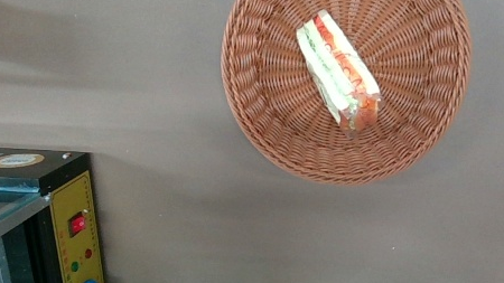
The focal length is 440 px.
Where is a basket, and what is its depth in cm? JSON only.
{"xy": [277, 125], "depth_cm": 57.1}
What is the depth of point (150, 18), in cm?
55.2
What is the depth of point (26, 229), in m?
0.504
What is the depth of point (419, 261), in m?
0.655
